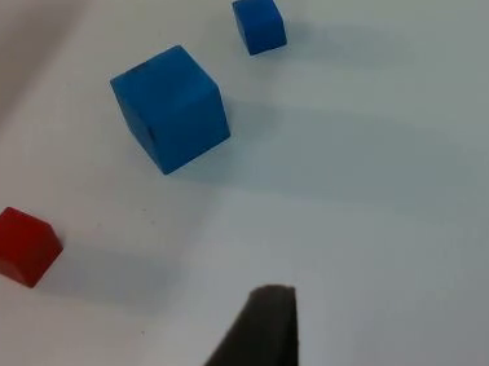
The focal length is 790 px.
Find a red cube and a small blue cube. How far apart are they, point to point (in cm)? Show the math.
Red cube: at (17, 246), depth ~ 43.6 cm
Small blue cube: at (258, 22), depth ~ 54.5 cm
Difference in the image plane ~ 18.4 cm
Depth difference = 54.5 - 43.6 = 10.9 cm
Total distance = sqrt(difference in the image plane**2 + depth difference**2) = sqrt(18.4**2 + 10.9**2) = 21.4 cm
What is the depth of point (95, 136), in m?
0.521
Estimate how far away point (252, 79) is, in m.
0.546
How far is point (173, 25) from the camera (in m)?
0.588
